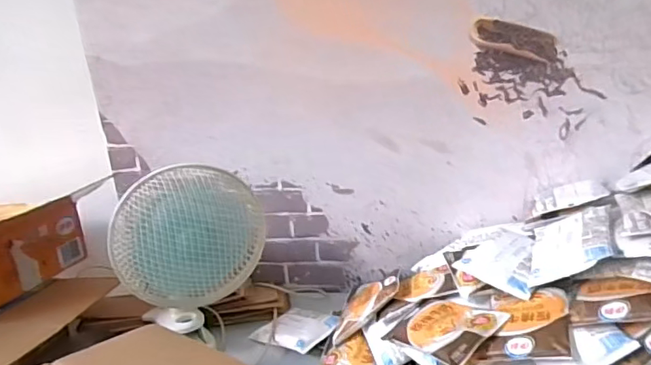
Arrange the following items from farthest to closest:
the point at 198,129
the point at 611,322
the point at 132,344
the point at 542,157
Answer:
the point at 198,129, the point at 542,157, the point at 132,344, the point at 611,322

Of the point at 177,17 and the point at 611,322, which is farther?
the point at 177,17

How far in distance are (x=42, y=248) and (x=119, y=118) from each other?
0.843 feet

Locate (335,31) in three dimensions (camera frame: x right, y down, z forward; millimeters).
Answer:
(16, -237, 815)

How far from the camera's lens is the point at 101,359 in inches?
23.66

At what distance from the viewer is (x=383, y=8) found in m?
0.79

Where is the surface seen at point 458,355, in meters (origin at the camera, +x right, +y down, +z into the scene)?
(0.146, 0.191, 0.576)

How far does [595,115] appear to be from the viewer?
78.7 cm

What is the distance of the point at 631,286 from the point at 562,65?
35.0cm

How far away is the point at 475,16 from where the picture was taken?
0.77 metres

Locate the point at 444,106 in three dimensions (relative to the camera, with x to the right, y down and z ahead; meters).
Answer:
(0.187, -0.119, 0.823)

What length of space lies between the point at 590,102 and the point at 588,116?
2.2cm

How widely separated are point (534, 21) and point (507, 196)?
27.2 cm

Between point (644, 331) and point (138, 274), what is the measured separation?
23.97 inches

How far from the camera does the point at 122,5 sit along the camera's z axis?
33.58 inches

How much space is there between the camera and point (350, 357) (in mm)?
718

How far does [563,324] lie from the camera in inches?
22.37

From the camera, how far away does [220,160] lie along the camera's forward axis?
0.94m

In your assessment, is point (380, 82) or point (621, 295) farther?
point (380, 82)

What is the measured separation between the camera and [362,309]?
2.429 feet

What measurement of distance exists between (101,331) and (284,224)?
0.35 m

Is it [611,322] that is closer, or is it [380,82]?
[611,322]

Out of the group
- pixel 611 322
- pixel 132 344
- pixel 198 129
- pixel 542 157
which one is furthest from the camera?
pixel 198 129
